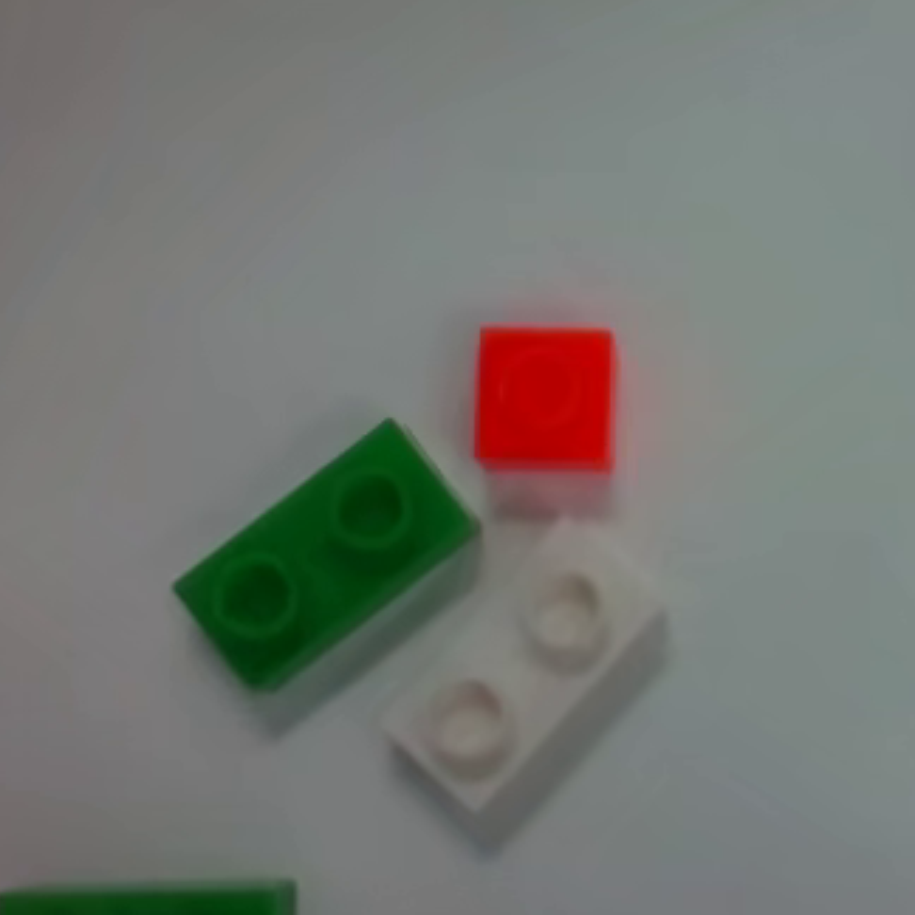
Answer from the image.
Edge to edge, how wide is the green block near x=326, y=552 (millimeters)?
roughly 16 mm
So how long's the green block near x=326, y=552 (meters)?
About 0.03 m.
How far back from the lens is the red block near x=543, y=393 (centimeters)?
The depth is 20 cm.
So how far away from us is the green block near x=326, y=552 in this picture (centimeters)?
It's roughly 19 cm from the lens.
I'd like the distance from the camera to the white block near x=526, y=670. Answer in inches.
Somewhere near 7 in.
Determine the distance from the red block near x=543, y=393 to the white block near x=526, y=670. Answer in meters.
Roughly 0.03 m in a straight line.
